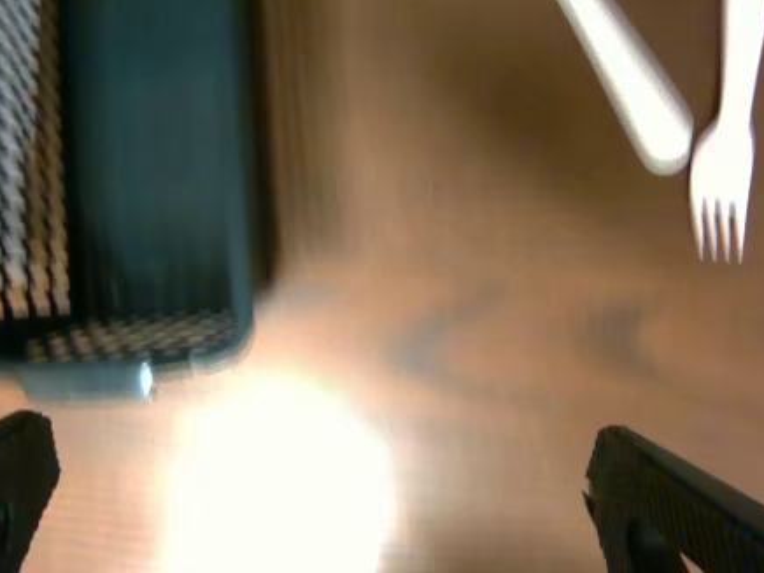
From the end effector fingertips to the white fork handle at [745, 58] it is 29.5 centimetres.
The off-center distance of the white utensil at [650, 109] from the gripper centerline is 16.0 centimetres right.
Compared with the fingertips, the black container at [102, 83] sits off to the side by 12.1 centimetres left.
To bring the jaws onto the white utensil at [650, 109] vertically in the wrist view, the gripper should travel 2.2 centimetres up.
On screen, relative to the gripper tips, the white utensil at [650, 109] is higher.
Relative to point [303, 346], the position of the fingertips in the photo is lower.
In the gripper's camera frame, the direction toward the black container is up.
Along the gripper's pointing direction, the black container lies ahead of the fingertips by 25.4 centimetres.
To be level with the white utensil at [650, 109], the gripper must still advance 20.7 centimetres.
